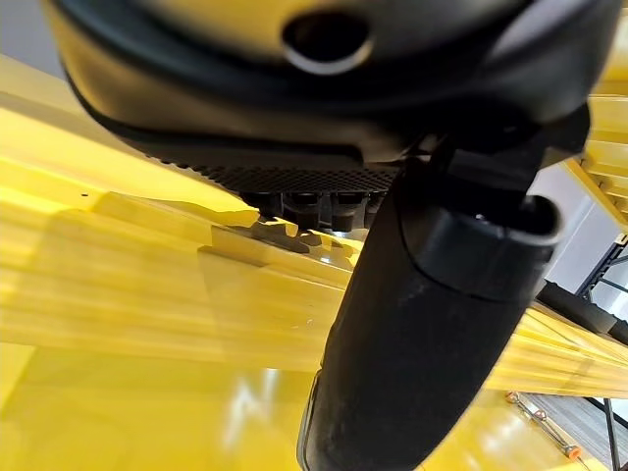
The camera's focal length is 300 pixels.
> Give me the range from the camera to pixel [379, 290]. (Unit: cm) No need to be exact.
7
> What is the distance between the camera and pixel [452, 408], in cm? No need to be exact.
7
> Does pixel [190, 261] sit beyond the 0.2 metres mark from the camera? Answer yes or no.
no
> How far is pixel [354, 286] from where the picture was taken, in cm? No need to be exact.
8
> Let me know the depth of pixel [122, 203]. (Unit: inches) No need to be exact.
4
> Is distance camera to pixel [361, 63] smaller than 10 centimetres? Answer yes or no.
yes
